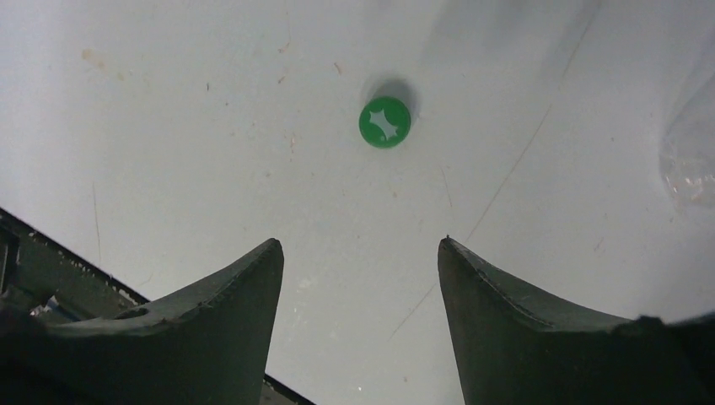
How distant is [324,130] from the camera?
230 millimetres

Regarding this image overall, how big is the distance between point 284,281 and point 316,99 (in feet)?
0.44

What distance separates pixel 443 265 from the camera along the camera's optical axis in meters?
0.14

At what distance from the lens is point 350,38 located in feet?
0.69

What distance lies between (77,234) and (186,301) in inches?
11.52

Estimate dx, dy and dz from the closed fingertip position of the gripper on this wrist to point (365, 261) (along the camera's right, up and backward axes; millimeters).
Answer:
(4, -23, -102)

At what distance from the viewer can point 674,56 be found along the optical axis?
180mm

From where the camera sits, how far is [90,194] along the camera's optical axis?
286 mm

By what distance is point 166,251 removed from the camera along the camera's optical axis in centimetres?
28.6

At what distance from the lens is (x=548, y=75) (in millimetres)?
195

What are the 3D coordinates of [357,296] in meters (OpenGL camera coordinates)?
(-0.002, -0.067, -0.261)

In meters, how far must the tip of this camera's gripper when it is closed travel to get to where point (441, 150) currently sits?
0.10

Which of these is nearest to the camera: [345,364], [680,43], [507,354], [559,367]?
[559,367]

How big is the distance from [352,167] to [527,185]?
10.6cm

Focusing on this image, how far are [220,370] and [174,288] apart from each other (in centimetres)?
24.3

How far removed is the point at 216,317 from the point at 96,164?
26.2cm

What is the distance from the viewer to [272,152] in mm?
242

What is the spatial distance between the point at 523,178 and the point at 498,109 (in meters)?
0.04

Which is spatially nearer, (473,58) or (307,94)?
(473,58)

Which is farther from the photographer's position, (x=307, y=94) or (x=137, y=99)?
(x=137, y=99)

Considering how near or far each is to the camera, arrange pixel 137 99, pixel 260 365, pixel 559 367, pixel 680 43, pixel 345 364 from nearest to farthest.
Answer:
pixel 559 367 < pixel 260 365 < pixel 680 43 < pixel 137 99 < pixel 345 364

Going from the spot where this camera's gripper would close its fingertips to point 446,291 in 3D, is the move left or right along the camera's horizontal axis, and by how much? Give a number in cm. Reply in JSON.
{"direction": "right", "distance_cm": 3.2}

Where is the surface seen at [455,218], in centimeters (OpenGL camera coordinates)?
(6.0, -1.0, -22.9)

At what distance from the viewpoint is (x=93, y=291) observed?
0.32 meters

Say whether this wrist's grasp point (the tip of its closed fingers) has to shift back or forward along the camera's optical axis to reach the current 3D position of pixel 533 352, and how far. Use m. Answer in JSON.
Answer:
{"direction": "back", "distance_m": 0.085}

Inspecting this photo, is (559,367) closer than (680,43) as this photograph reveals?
Yes

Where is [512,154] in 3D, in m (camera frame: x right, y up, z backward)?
(0.088, 0.028, -0.211)
